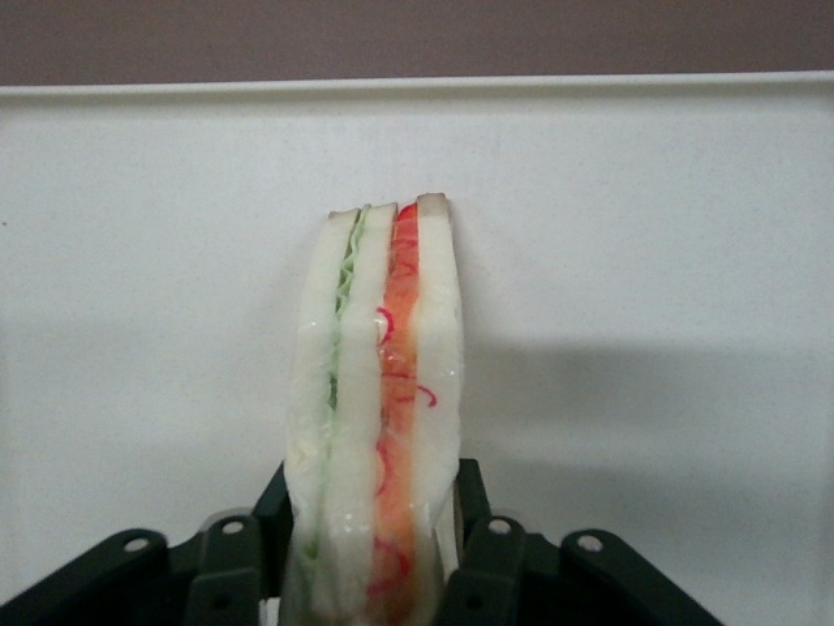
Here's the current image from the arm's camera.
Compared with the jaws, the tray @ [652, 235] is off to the right.
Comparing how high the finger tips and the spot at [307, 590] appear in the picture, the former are higher.
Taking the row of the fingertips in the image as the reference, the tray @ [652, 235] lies above it.
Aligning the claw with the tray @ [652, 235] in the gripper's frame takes 0.100 metres right and 0.079 metres up.
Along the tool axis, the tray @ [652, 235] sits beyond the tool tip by 0.041 metres.
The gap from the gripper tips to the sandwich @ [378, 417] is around 0.039 metres.
